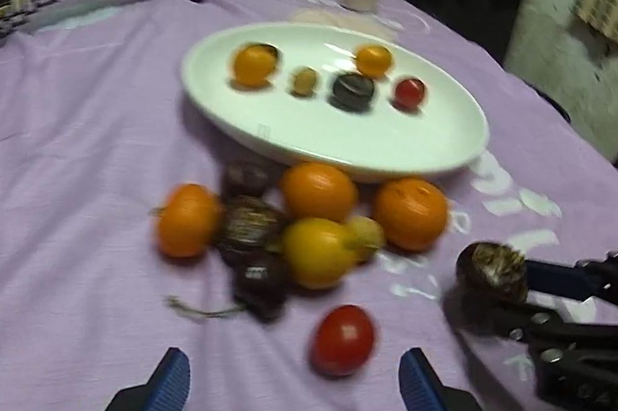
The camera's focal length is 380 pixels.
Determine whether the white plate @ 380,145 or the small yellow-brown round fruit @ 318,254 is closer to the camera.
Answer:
the small yellow-brown round fruit
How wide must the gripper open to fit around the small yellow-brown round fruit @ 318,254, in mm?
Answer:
around 31 mm
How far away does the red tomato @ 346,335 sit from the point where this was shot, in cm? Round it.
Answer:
around 16 cm
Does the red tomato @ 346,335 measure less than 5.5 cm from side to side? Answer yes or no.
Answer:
yes
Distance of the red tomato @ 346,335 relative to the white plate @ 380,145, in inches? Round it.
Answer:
around 7 in
